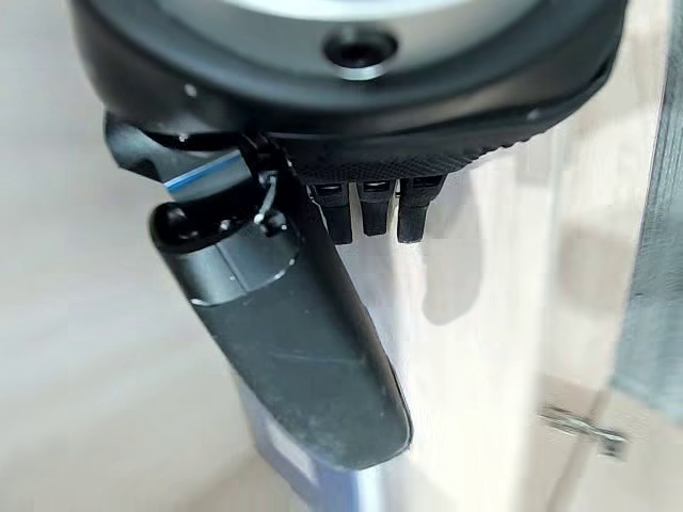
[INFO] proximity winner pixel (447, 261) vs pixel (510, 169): Pixel (510, 169)
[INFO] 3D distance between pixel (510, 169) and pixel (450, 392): 9.1 cm
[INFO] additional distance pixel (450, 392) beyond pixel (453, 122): 8.9 cm
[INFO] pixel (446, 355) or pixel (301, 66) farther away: Pixel (446, 355)
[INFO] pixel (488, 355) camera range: 10.8 cm
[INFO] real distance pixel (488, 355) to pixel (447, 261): 3.4 cm
